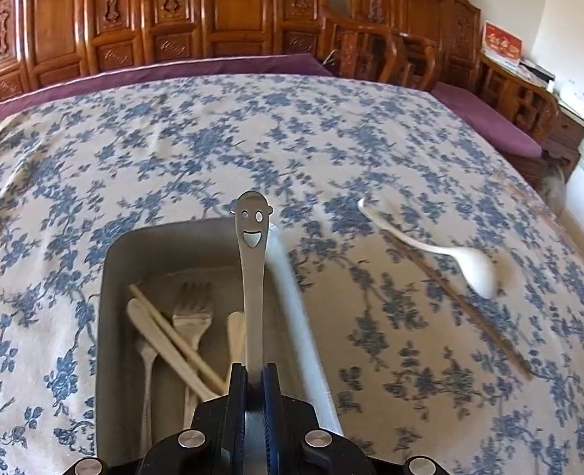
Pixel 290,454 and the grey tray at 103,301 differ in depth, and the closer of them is pixel 290,454.
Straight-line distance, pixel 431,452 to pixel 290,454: 17.9 cm.
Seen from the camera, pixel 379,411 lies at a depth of 20.2 cm.
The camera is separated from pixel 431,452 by 18.3 cm.
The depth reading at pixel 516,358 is 24.7 cm.
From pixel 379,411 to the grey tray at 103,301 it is 19.6 cm.
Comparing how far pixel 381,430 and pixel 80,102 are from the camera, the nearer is pixel 381,430.
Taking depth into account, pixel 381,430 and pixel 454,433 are 6.2 cm apart.
